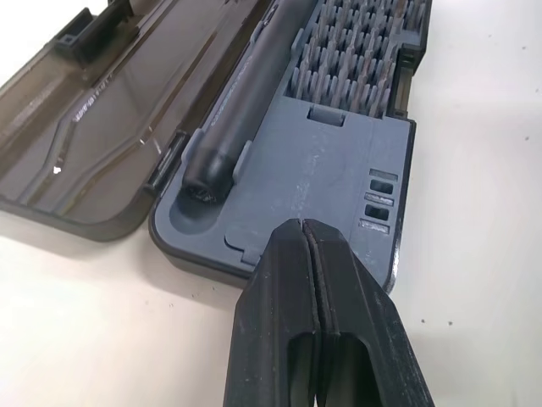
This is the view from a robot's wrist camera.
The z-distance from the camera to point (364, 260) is 0.098 m.
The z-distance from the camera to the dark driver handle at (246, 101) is 0.115 m.
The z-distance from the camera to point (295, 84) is 0.134 m.
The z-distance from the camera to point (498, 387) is 0.094 m.
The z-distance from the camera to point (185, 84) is 0.139 m.
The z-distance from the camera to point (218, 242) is 0.099 m.
